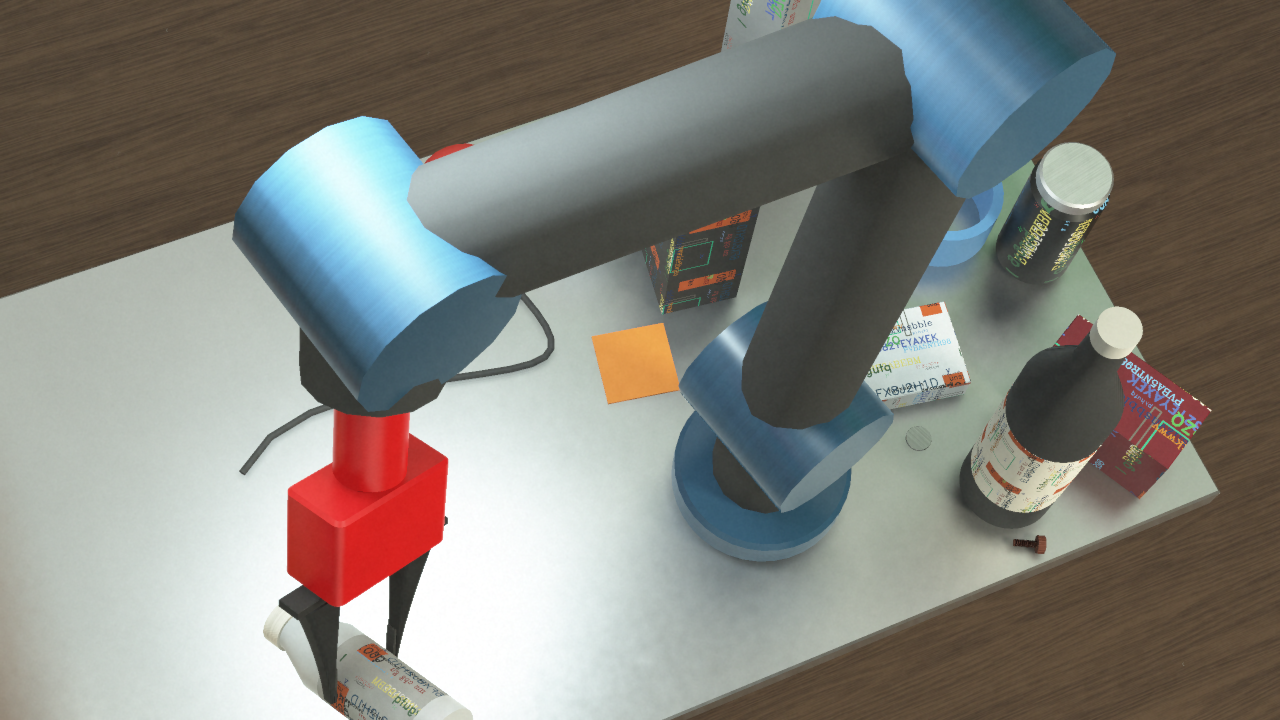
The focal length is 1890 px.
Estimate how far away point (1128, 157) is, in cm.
233.8
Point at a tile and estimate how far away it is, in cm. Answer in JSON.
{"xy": [635, 363], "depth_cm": 151.8}
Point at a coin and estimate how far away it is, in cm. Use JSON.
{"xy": [918, 438], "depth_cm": 150.9}
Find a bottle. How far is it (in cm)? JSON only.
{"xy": [364, 676], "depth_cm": 114.1}
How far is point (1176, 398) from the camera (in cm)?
146.1
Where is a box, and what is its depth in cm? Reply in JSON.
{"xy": [919, 359], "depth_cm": 150.8}
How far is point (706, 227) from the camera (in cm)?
141.0
